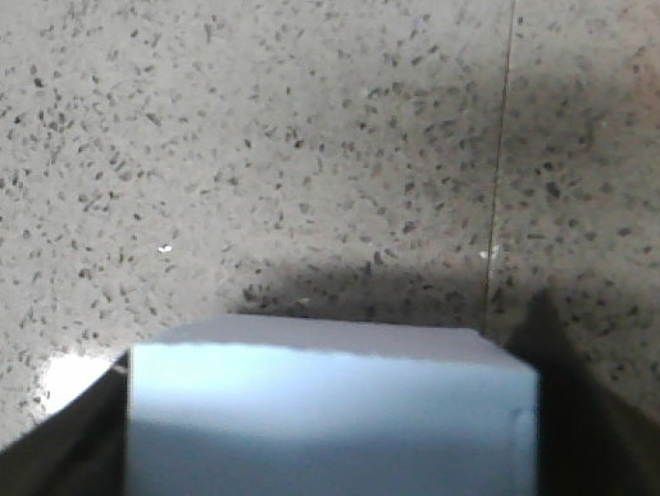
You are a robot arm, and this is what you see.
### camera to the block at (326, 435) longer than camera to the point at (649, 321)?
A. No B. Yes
A

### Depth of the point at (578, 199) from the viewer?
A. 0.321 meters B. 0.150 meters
B

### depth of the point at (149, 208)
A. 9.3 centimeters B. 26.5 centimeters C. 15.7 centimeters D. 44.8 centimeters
C

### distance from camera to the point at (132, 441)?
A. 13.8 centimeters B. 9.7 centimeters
B

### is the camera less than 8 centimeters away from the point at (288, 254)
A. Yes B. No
B

